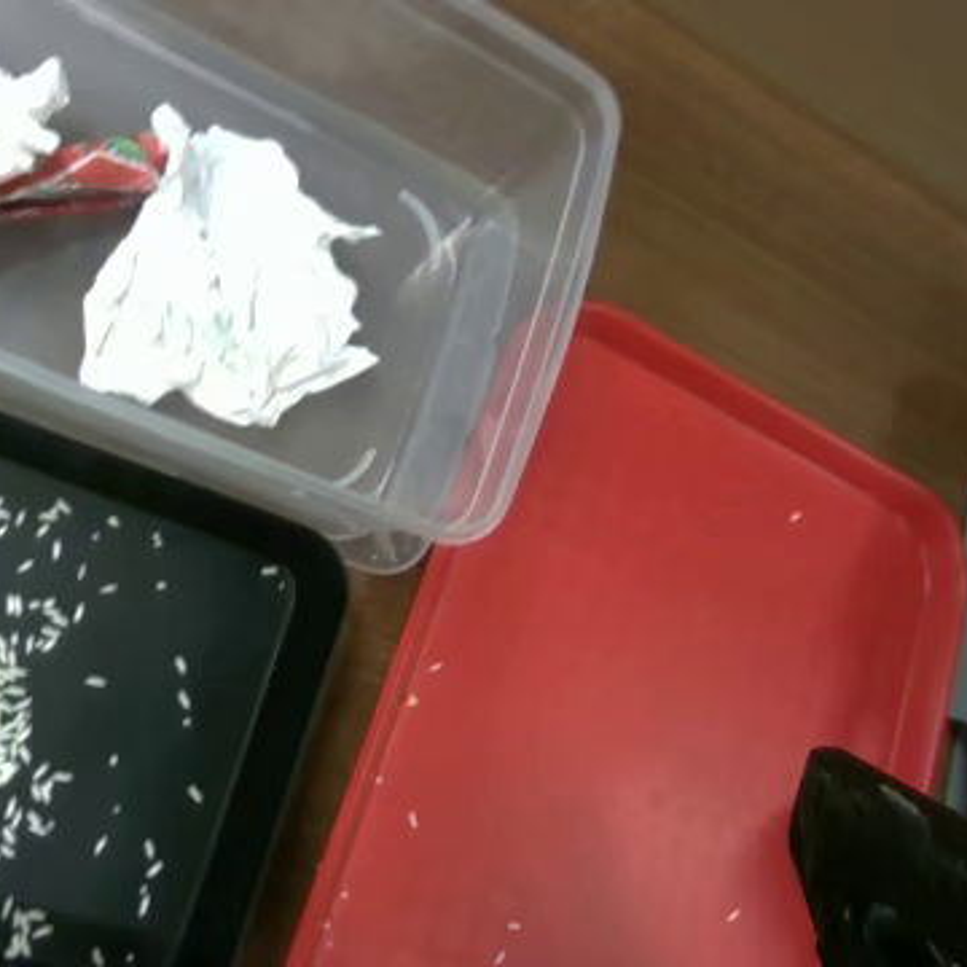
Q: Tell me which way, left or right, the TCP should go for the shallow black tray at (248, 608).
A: left
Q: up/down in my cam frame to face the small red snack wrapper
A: up
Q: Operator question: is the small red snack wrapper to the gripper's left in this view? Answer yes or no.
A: yes
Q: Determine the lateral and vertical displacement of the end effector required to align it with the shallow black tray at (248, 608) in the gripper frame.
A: 5.1cm left, 12.6cm down
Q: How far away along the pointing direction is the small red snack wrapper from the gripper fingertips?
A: 27.1cm
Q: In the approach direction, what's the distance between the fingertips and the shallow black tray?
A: 22.2cm
